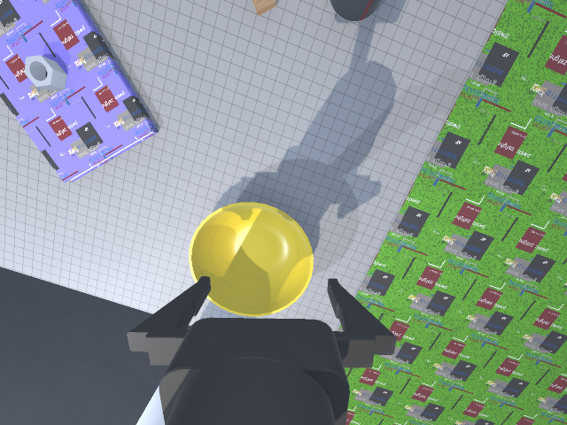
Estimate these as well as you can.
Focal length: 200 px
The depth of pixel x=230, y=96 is 221 mm.
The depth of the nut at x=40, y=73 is 206 mm.
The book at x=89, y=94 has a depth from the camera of 214 mm.
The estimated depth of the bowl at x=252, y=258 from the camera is 262 mm.
